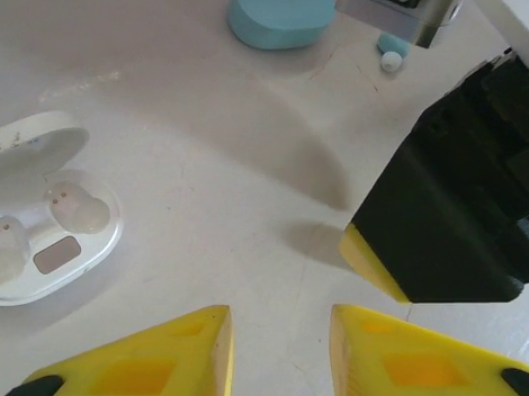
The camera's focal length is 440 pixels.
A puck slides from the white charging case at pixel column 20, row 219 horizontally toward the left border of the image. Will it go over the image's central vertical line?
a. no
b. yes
a. no
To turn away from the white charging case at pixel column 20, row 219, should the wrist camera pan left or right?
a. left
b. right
b. right
